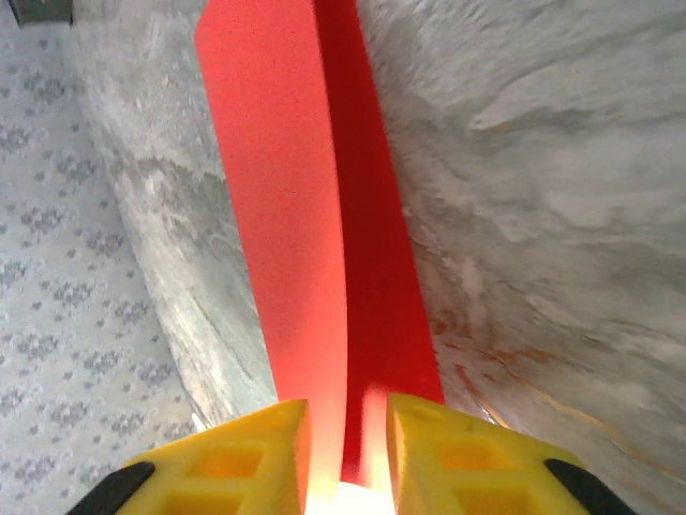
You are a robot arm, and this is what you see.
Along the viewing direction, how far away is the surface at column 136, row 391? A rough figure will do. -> Its depth is about 68 cm.
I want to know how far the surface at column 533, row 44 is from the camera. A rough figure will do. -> Maybe 7 cm.
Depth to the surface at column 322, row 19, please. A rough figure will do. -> About 10 cm from the camera.
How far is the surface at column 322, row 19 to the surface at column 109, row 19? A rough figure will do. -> 25 cm or so.
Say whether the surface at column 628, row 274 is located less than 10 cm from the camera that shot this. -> Yes
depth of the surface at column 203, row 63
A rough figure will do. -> Estimated at 17 cm.
